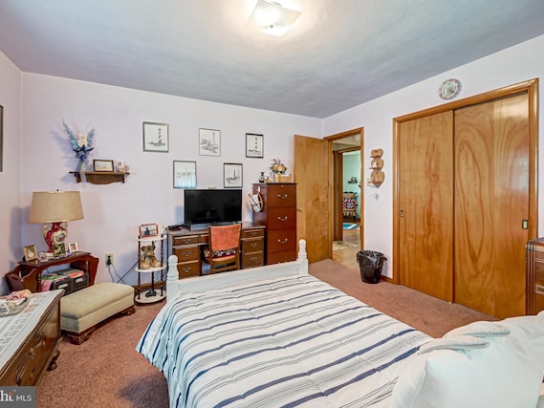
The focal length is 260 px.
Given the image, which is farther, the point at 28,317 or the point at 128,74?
the point at 128,74

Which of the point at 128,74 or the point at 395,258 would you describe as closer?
the point at 128,74

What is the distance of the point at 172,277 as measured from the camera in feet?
5.66

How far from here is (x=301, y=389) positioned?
872 millimetres

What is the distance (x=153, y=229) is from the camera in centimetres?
318

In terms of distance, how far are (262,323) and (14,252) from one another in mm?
2884

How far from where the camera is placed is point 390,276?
3510 millimetres

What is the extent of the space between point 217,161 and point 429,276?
126 inches

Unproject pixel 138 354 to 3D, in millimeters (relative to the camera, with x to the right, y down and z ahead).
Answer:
(-1070, 1200, 2060)

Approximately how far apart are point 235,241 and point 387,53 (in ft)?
8.55

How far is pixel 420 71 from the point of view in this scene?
108 inches

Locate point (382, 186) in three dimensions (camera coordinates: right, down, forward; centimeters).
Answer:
(157, -24, 359)

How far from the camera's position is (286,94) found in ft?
11.2

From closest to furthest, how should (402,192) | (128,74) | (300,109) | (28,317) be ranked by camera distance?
(28,317) < (128,74) < (402,192) < (300,109)

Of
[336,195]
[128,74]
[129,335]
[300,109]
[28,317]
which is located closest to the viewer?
[28,317]

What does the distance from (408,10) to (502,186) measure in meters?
1.86

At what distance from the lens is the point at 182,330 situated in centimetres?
126

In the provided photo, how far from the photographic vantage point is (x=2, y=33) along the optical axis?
208 cm

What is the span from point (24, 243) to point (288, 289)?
9.85 ft

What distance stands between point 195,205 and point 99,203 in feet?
3.64

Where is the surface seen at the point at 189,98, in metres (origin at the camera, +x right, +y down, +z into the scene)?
(-1.14, -1.46, 3.57)

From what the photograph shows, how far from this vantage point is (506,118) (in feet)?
7.87

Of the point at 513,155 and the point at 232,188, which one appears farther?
the point at 232,188
